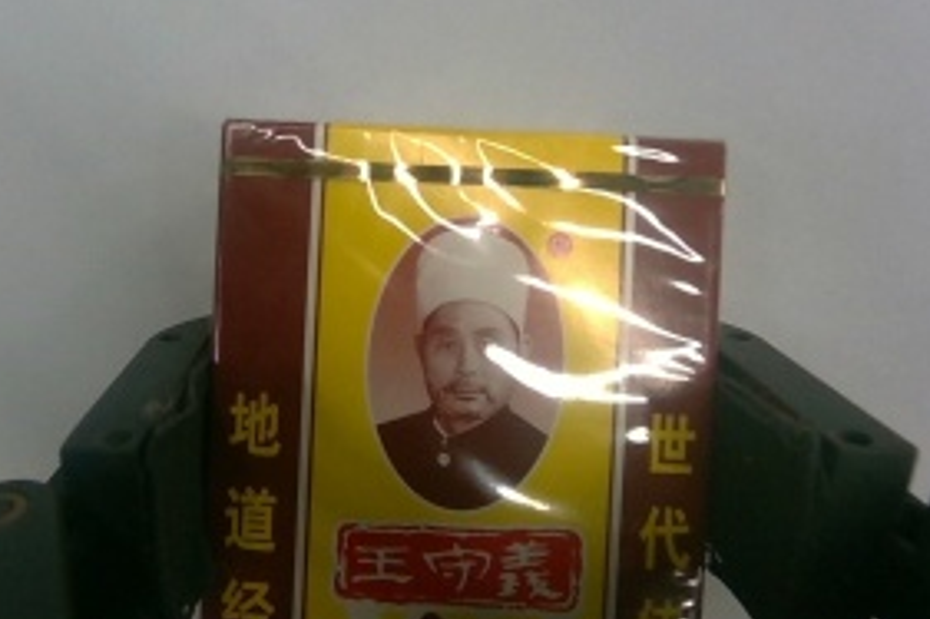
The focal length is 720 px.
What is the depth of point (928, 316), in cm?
10.5
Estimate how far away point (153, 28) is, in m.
0.107
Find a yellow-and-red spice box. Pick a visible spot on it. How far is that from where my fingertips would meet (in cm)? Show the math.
Where the fingertips would meet: at (439, 379), depth ≈ 11.2 cm
Yellow-and-red spice box: at (468, 273), depth ≈ 7.4 cm
Forward = object depth − fingertip depth = 7.4 − 11.2 = -3.8 cm
Right of the fingertips ≈ 0.0 cm
Down from the fingertips ≈ -1.4 cm
Straight-line distance = √(forward² + right² + down²) = √((-3.8)² + 0.0² + (-1.4)²) = 4.0 cm
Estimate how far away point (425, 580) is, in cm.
7.5
